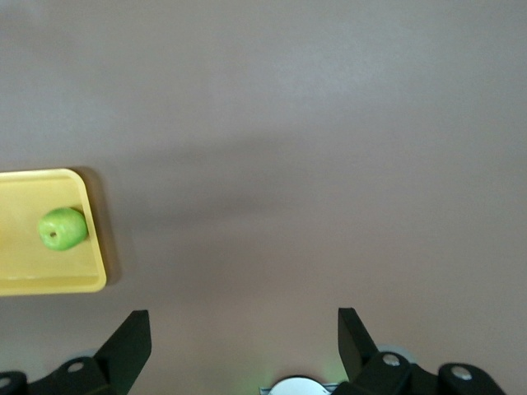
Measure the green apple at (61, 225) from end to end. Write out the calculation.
Real span ≈ 7.8 cm
Edges: (56, 209), (69, 248)
Apparent span = sqrt((69 - 56)^2 + (248 - 209)^2) = 41 px
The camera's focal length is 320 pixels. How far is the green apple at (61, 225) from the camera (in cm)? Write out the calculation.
Distance = focal length * real span / apparent span = 320 * 7.8 / 41 = 60.9 cm
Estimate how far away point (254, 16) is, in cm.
53.4
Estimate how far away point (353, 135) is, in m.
0.580
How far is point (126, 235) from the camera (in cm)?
66.1
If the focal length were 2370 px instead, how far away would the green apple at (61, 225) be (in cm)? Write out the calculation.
Distance = focal length * real span / apparent span = 2370 * 7.8 / 41 = 450.9 cm
